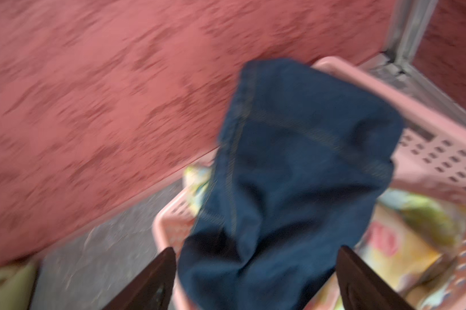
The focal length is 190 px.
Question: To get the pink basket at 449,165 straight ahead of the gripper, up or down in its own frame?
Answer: Down.

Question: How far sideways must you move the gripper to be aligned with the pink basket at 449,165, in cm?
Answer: Right 21.8 centimetres.

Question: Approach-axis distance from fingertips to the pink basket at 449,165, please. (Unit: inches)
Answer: ~4.9 inches.

